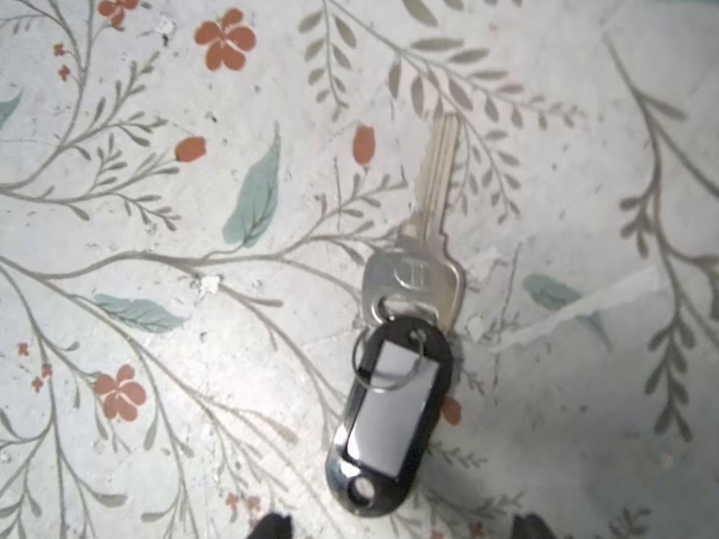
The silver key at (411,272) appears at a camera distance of 12.5cm.
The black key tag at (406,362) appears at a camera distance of 12.2cm.
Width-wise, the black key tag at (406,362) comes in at 2.2cm.
